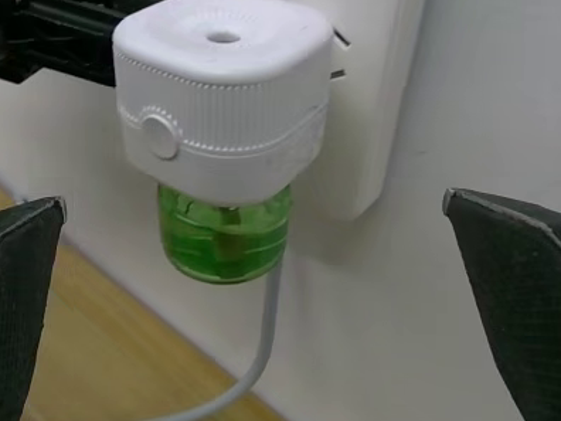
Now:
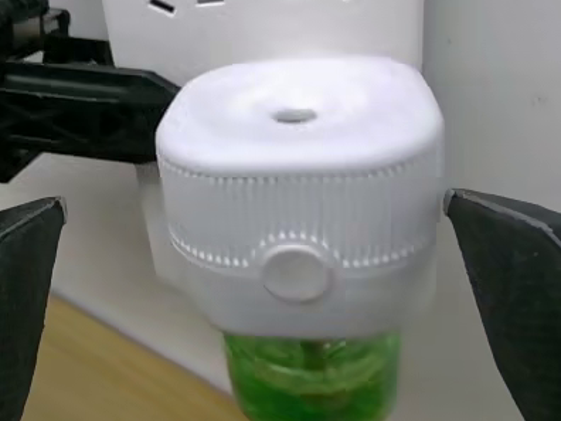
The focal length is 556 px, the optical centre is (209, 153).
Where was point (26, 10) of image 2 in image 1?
moved
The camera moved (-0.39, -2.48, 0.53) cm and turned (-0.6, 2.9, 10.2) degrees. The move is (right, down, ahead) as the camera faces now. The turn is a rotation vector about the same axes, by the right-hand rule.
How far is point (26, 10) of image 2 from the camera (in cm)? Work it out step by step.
Match in image 1: it moved, so can't triangulate
Estimated depth ~ 17.4 cm
